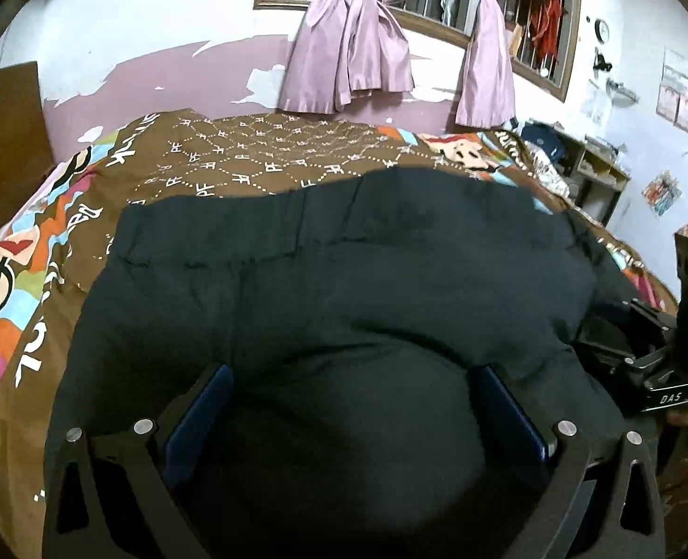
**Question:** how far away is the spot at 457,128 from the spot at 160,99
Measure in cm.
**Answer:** 125

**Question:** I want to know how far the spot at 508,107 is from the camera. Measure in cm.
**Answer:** 106

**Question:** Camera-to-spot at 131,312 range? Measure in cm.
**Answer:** 11

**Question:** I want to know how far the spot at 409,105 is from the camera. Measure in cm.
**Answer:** 103

